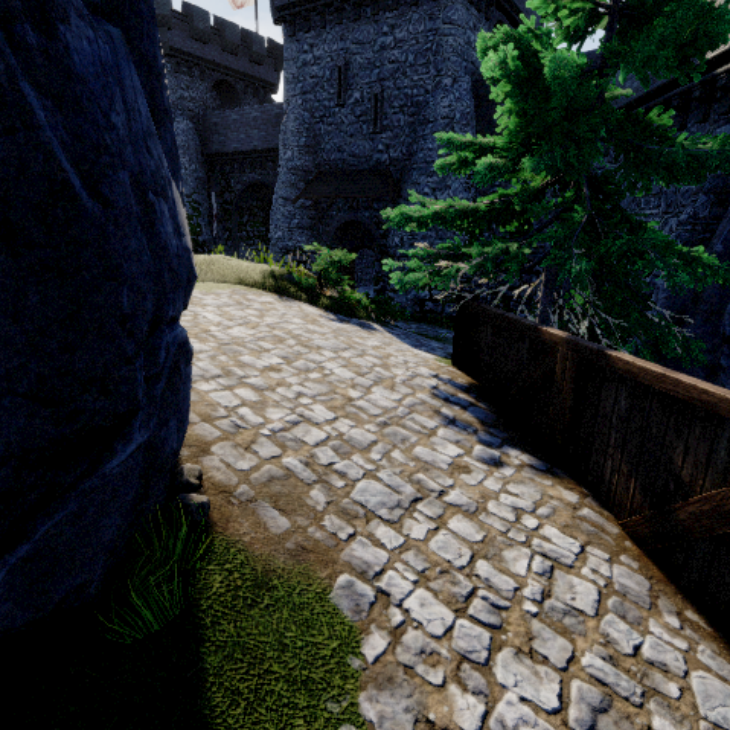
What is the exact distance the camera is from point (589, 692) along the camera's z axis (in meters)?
3.25

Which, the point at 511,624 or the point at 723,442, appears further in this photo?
the point at 723,442

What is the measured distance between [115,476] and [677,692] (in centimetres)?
380

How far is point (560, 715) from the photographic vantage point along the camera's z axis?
122 inches

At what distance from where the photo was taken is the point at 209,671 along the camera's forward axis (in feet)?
9.49

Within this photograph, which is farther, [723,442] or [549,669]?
[723,442]

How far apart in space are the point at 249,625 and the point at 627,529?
12.3 feet

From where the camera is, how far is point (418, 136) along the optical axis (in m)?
22.1

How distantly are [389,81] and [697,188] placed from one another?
15263mm

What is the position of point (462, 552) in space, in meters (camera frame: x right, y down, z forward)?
(0.82, 1.59, 4.17)

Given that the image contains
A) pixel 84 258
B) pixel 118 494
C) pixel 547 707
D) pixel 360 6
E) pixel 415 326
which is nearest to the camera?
pixel 84 258

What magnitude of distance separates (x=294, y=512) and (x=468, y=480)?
1.98 meters

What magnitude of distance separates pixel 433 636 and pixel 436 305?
19.6 meters

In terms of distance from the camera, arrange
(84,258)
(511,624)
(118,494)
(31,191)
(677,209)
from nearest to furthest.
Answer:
(31,191) < (84,258) < (118,494) < (511,624) < (677,209)

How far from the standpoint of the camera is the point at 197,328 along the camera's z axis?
7.66 meters

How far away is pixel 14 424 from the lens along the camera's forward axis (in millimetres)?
1582

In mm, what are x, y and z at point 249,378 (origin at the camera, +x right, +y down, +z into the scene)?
(-1478, 176, 6141)

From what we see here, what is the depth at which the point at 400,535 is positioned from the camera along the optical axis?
4216 millimetres

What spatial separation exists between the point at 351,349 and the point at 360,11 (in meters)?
21.5

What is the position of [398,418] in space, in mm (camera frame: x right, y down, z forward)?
(410, 672, 6142)

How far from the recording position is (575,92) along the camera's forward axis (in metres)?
6.25

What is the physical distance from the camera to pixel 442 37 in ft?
68.2
